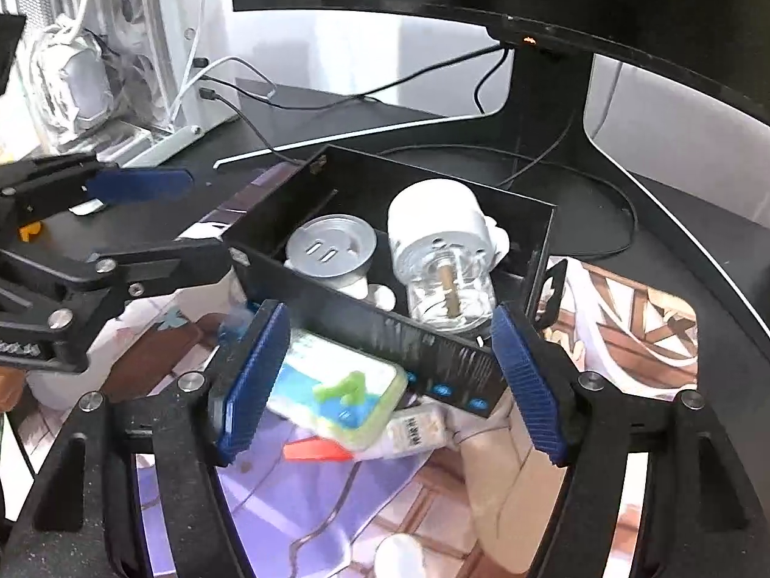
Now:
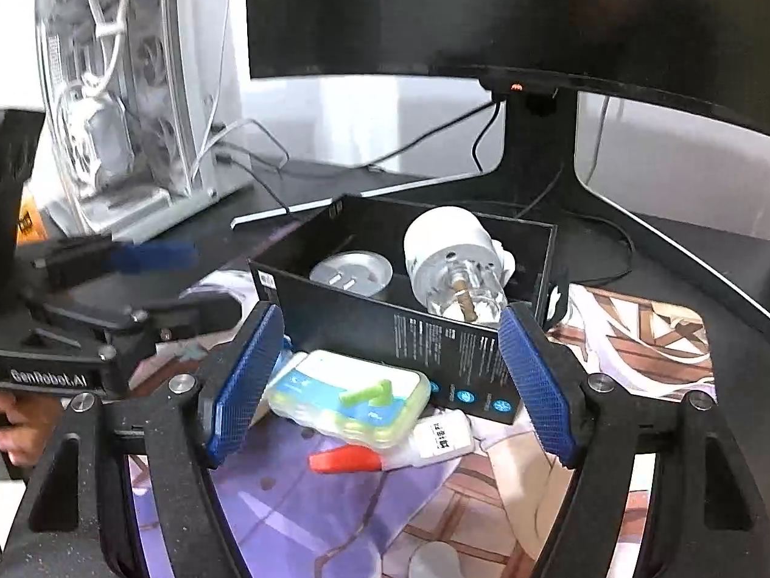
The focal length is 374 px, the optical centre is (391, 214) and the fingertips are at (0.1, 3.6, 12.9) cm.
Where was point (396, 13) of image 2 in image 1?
out of view
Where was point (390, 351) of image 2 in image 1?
[367, 340]
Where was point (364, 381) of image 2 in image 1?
[339, 374]
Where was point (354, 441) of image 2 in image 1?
[326, 437]
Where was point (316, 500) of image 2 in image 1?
[291, 486]
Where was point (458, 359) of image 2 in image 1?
[436, 360]
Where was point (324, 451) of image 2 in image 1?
[298, 440]
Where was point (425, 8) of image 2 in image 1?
out of view
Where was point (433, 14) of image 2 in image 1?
out of view
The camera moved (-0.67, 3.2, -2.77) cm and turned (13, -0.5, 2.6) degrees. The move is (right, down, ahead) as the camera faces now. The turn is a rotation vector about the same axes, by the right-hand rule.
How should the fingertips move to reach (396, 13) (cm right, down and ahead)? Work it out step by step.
Same point in image 1: out of view, so can't triangulate
Estimated depth ≈ 29.0 cm
Right of the camera ≈ 0.4 cm
Down from the camera ≈ -17.3 cm
From the fingertips = (right, down, depth) - fingertips = (0.4, -17.3, 29.0) - (0.1, 3.6, 12.9) = (0.3, -20.9, 16.1) cm
Would closing now pinch that exact spot? no
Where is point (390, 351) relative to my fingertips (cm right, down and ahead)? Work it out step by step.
Same point in image 1: (367, 340)
Lens distortion: small
Corrected for the turn = (367, 340) rotated by (-13, 0.5, -2.6) degrees = (376, 445)
Disparity in y = 445 - 351 = 94 px
Pixels from centre = 445 - 214 = 231 px
Depth = (focal length * move down - pixels from centre * move ahead) / disparity = (374 * 3.2 - 231 * (-2.77)) / 94 = (1196.8 - (-639.87)) / 94 = 1836.67 / 94 = 19.5 cm
Right of the camera ≈ -0.1 cm
Down from the camera ≈ 7.5 cm
From the fingertips = (right, down, depth) - fingertips = (-0.1, 7.5, 19.5) - (0.1, 3.6, 12.9) = (-0.2, 3.9, 6.6) cm
Would closing now pinch that exact spot? no
